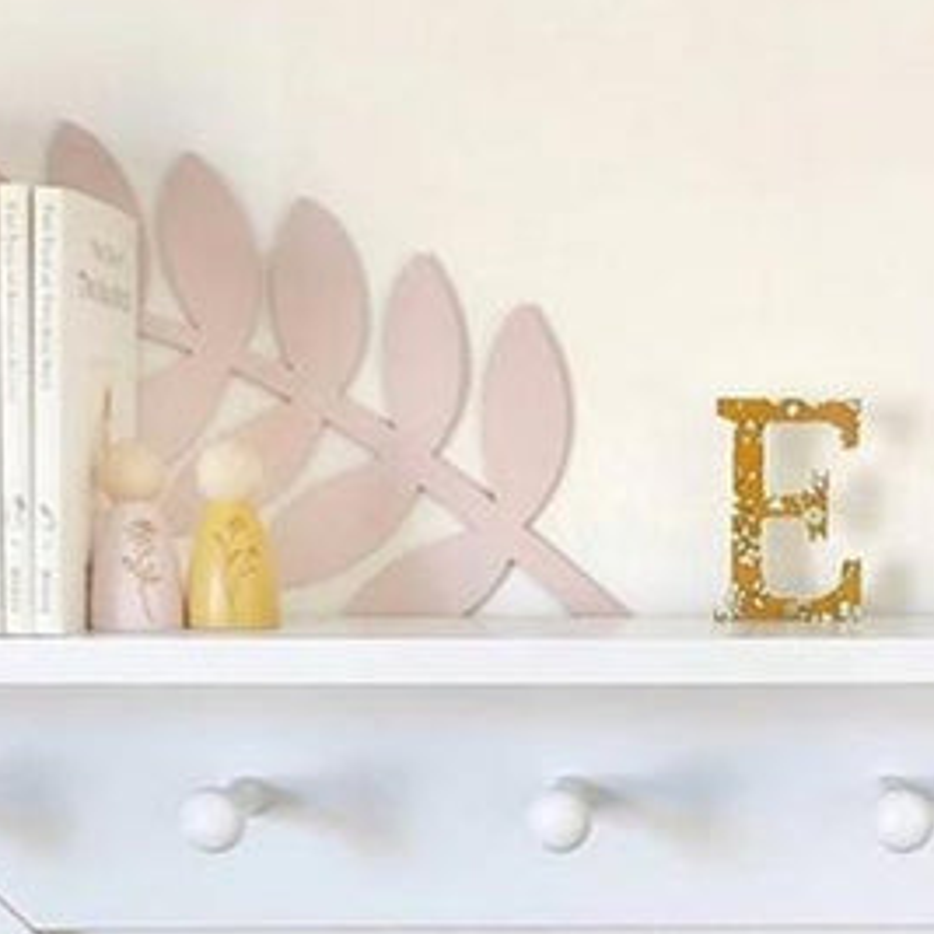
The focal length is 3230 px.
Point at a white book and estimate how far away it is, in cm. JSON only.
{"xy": [75, 386], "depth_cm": 100.0}
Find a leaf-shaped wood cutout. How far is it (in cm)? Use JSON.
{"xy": [204, 295], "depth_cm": 108.8}
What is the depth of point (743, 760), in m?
1.092
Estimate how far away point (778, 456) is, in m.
1.105
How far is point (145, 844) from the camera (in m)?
1.090
